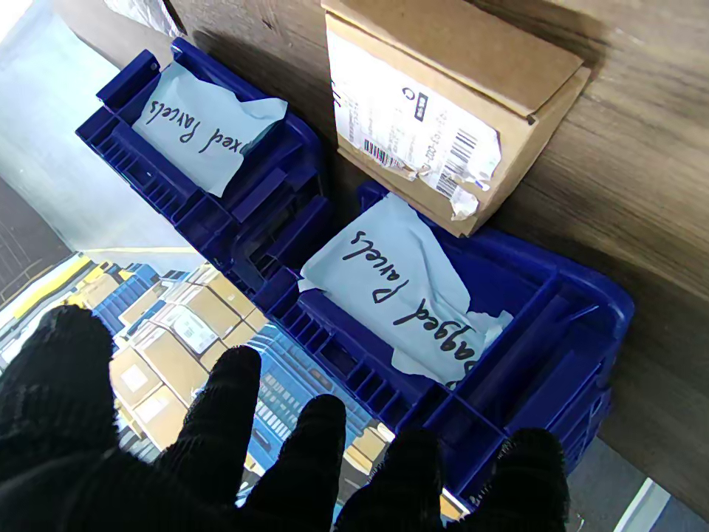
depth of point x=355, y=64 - 8 in
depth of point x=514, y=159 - 7 in
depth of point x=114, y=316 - 23 in
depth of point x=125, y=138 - 13 in
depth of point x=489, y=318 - 10 in
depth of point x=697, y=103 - 6 in
